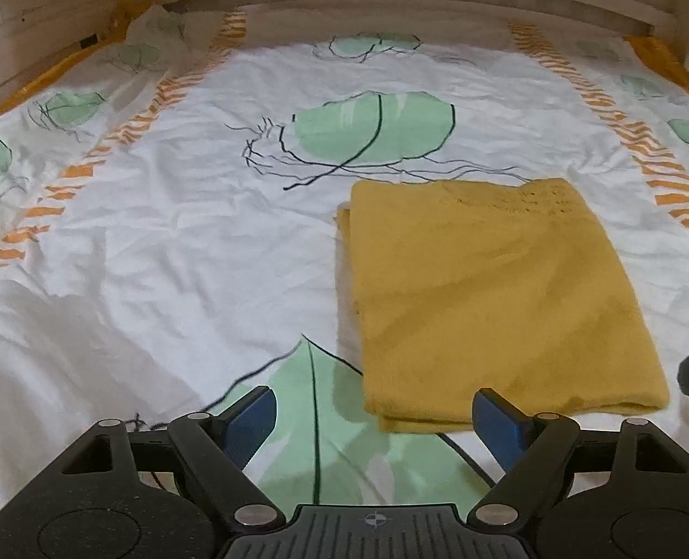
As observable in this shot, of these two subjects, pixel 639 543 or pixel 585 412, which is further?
pixel 585 412

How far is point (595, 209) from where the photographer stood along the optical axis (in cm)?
35.4

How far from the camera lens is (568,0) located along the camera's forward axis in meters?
0.934

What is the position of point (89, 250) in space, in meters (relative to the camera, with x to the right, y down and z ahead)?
(-0.266, -0.034, 0.363)

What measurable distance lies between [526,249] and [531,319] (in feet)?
0.208

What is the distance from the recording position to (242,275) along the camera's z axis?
31.9cm

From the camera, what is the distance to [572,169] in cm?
42.4

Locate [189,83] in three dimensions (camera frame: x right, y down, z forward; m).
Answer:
(-0.333, -0.418, 0.755)

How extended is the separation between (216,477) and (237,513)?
0.013 metres

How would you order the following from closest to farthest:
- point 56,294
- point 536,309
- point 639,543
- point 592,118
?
point 639,543 < point 536,309 < point 56,294 < point 592,118

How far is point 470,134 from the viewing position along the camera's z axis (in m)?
0.489

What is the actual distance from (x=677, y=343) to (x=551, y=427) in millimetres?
240

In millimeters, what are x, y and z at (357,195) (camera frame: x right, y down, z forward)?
(10, -71, 342)

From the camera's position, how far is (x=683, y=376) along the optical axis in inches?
4.93

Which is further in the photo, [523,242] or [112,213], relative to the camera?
[112,213]

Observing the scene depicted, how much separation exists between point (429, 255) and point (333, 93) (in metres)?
0.471

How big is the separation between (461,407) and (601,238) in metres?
0.180

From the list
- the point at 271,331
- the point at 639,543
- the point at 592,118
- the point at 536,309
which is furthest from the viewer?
the point at 592,118

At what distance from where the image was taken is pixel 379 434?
8.38 inches

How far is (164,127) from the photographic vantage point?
0.593 meters

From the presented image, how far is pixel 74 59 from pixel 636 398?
49.36 inches

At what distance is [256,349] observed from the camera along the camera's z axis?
264 millimetres
